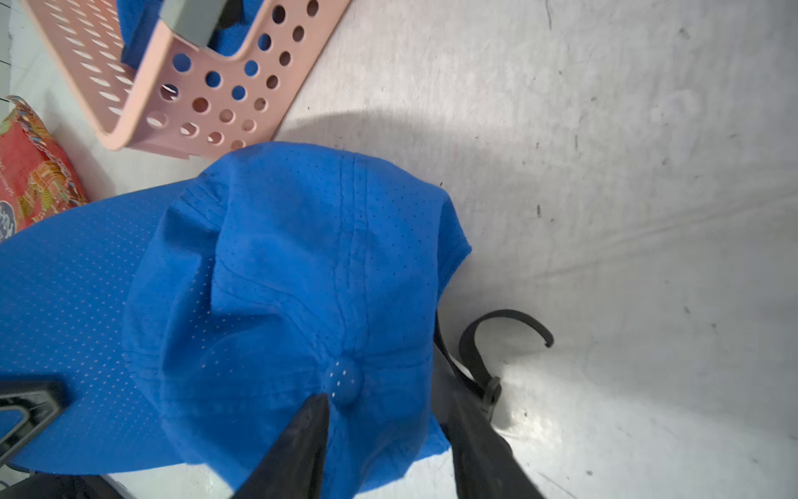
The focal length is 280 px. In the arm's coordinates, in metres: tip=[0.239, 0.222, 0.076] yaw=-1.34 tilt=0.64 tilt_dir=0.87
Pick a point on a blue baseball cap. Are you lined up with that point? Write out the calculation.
Blue baseball cap: pixel (222, 295)
Spot straight below the gripper: (437, 353)
Error right in the image: about -0.062 m
Error up in the image: about 0.034 m
Image right, in the arm's axes = (cos(yaw), sin(yaw)) = (cos(-1.34), sin(-1.34)) = (0.229, -0.973)
Image up, in the arm's axes = (-sin(yaw), cos(yaw)) = (0.973, 0.229)
Move = error right * image right + error up * image up = -0.062 * (0.229, -0.973) + 0.034 * (0.973, 0.229) = (0.019, 0.068) m
Goal = tip + move = (0.239, 0.222) + (0.019, 0.068) = (0.258, 0.290) m
Distance to move = sqrt(0.019^2 + 0.068^2) = 0.071 m
Lined up (within 0.02 m)? 0.071 >= 0.02, so no
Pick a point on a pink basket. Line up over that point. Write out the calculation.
Pink basket: pixel (156, 109)
Spot straight below the gripper: (437, 353)
Error right in the image: about -0.114 m
Error up in the image: about 0.113 m
Image right, in the arm's axes = (cos(yaw), sin(yaw)) = (cos(-1.34), sin(-1.34)) = (0.229, -0.973)
Image up, in the arm's axes = (-sin(yaw), cos(yaw)) = (0.973, 0.229)
Move = error right * image right + error up * image up = -0.114 * (0.229, -0.973) + 0.113 * (0.973, 0.229) = (0.084, 0.137) m
Goal = tip + move = (0.239, 0.222) + (0.084, 0.137) = (0.323, 0.359) m
Distance to move = sqrt(0.084^2 + 0.137^2) = 0.161 m
Lined up before moving (within 0.02 m)? 0.161 >= 0.02, so no
